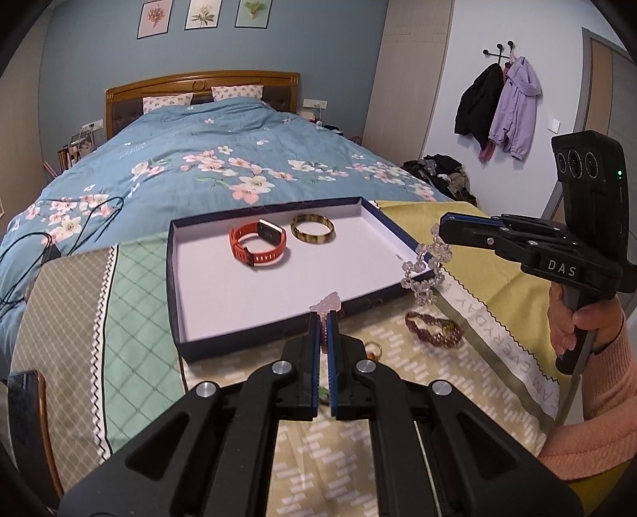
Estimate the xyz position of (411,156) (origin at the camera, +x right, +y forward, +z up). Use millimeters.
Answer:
(827, 2020, 919)

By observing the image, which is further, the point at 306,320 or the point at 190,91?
the point at 190,91

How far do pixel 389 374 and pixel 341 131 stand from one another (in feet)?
9.076

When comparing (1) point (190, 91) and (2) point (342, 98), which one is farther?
(2) point (342, 98)

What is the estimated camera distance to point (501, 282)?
0.318m

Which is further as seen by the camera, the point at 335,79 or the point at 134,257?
the point at 335,79

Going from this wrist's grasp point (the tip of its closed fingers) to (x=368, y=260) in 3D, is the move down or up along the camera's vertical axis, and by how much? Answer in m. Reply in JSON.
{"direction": "up", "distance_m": 0.029}

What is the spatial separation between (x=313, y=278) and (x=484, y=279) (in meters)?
0.269

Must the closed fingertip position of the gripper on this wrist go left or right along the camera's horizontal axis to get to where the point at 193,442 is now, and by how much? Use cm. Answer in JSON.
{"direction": "left", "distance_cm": 3.3}

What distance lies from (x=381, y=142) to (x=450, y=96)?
0.970 metres

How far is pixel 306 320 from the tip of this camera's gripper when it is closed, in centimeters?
7.7

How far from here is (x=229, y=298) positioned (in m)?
0.233

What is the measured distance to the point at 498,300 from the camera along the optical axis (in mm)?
284

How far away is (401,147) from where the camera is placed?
2095 millimetres

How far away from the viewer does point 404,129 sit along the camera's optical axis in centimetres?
200.2

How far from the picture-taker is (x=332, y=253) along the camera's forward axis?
31.6cm

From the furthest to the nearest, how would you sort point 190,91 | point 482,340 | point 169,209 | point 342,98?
1. point 342,98
2. point 190,91
3. point 169,209
4. point 482,340

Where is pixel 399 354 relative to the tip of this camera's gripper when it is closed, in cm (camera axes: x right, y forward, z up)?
(7.4, 8.0, -5.8)

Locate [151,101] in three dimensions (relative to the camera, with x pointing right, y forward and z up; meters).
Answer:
(-1.361, 1.313, 1.248)

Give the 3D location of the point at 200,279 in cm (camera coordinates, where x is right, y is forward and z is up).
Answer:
(-13.1, 24.4, -2.6)

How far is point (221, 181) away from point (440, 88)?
6.509 ft

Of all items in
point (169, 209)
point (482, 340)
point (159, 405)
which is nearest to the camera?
point (159, 405)

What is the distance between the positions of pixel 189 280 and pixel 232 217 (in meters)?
0.109

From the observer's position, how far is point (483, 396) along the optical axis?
17.3cm

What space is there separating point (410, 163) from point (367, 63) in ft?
4.527

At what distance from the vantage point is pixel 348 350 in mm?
92

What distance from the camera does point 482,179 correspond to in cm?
143.5
